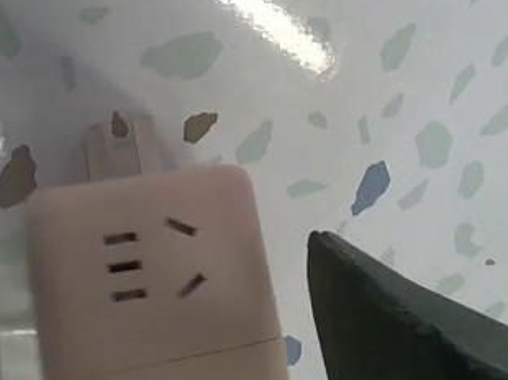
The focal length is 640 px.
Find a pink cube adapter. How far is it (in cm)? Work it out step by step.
Position in the image: (156, 298)
Opposite edges: (35, 297), (264, 253)
Span in pixels = sqrt((264 - 35)^2 + (297 - 253)^2) = 233 px
Actual span ≈ 5.3 cm
Distance = focal length * actual span / span in pixels = 640 * 5.3 / 233 = 14.6 cm
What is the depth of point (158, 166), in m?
0.200
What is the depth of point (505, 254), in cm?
26.7
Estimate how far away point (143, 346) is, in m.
0.140
